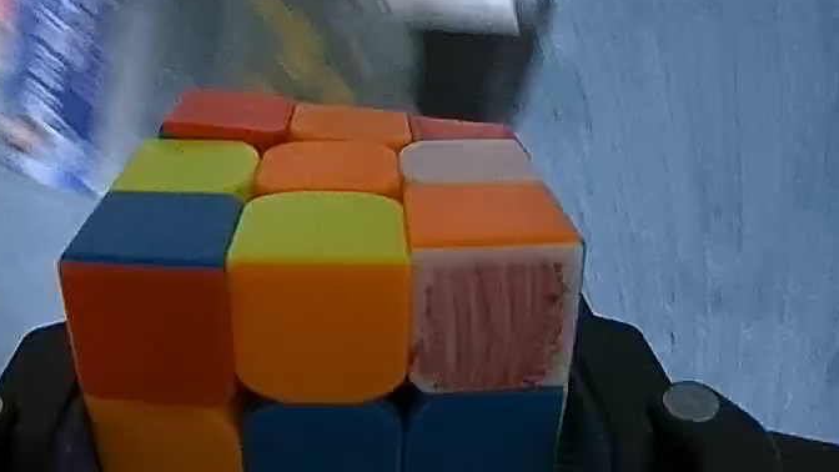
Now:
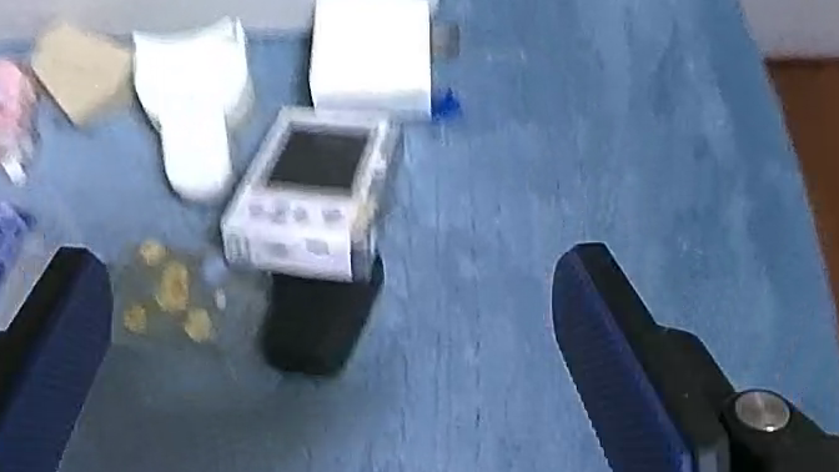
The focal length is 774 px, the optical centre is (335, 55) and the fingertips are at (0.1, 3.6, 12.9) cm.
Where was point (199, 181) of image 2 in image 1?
out of view
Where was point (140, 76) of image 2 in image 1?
out of view
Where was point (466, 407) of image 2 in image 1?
[658, 156]
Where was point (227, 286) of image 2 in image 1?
[366, 44]
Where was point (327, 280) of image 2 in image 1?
[488, 33]
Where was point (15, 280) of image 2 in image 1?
[128, 76]
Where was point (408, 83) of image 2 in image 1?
out of view
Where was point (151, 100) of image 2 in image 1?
out of view
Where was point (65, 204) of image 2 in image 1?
out of view
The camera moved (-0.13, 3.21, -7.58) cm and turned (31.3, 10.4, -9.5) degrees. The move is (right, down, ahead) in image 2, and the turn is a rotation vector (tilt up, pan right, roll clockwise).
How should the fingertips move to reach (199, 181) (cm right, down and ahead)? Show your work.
Same point in image 1: out of view, so can't triangulate
Estimated depth ≈ 32.1 cm
Right of the camera ≈ -5.8 cm
Down from the camera ≈ 5.3 cm
From the fingertips = (right, down, depth) - fingertips = (-5.8, 5.3, 32.1) - (0.1, 3.6, 12.9) = (-5.9, 1.7, 19.2) cm
Between the fingers? no
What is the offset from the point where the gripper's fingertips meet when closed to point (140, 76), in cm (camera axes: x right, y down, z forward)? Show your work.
Same point in image 1: out of view, so can't triangulate
Estimated depth ≈ 35.0 cm
Right of the camera ≈ -9.0 cm
Down from the camera ≈ 1.0 cm
From the fingertips = (right, down, depth) - fingertips = (-9.0, 1.0, 35.0) - (0.1, 3.6, 12.9) = (-9.1, -2.6, 22.1) cm
Between the fingers? no
